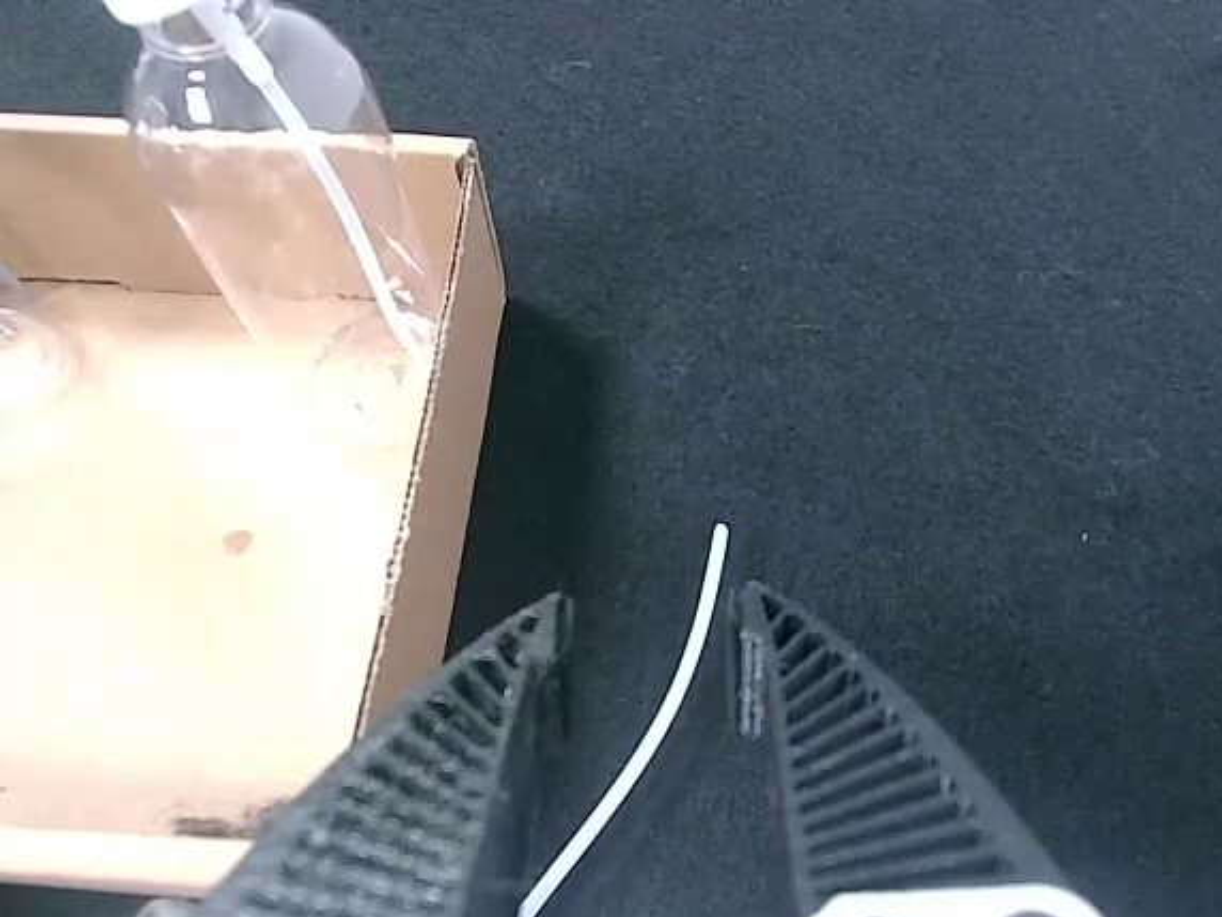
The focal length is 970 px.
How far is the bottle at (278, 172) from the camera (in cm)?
16.2
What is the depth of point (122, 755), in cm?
20.1
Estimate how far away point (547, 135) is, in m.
0.277
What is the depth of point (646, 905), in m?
0.186
